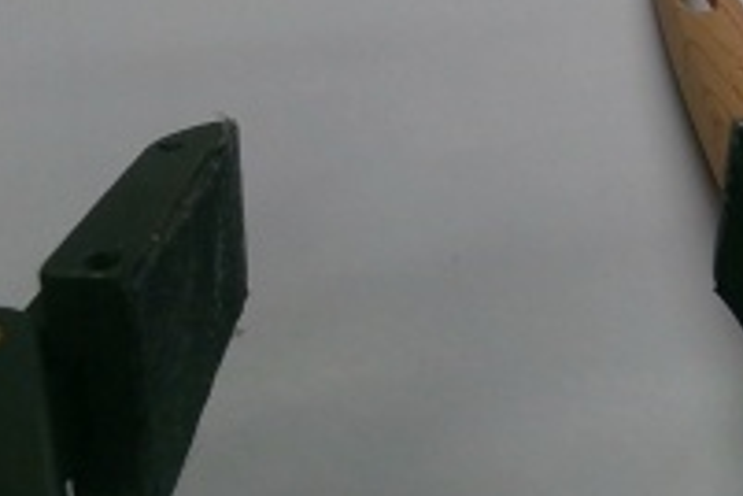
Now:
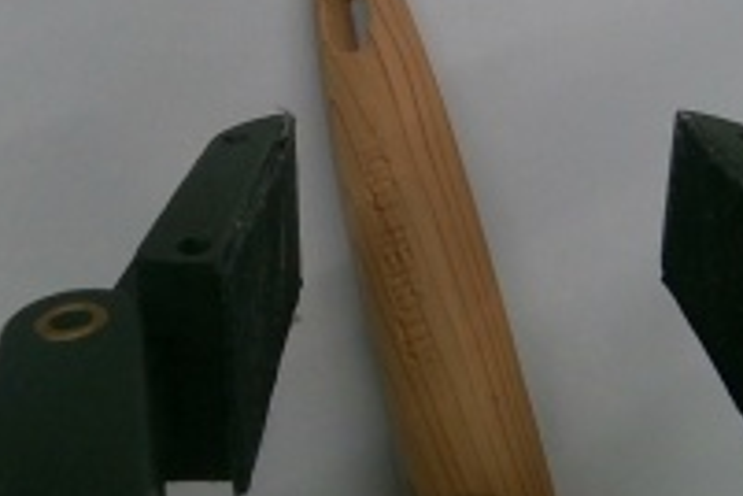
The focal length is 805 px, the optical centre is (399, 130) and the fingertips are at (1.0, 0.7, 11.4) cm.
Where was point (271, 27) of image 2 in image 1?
[620, 11]
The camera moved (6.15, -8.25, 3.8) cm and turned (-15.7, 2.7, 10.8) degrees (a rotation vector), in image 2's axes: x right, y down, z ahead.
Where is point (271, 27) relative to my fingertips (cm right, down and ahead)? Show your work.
In image 1: (620, 11)
Lens distortion: small
Without the rotation = (620, 11) rotated by (15.7, -2.7, -10.8) degrees = (548, -267)
Shift in y = -267 − 27 = -294 px
Pixels from centre = -267 − 130 = -397 px
Depth = (focal length × move down − pixels from centre × move ahead) / shift = (805 × (-8.25) − (-397) × 3.8) / (-294) = (-6641.25 − (-1508.6)) / (-294) = -5132.65 / (-294) = 17.5 cm
Right of the camera = (x − centre x) × depth / focal length = (271 − 399) × 17.5 / 805 = -2.8 cm
Down from the camera = (y − centre y) × depth / focal length = (27 − 130) × 17.5 / 805 = -2.2 cm
From the fingertips = (right, down, depth) − fingertips = (-2.8, -2.2, 17.5) − (1.0, 0.7, 11.4) = (-3.8, -2.9, 6.1) cm
Would closing now pinch that exact spot? no
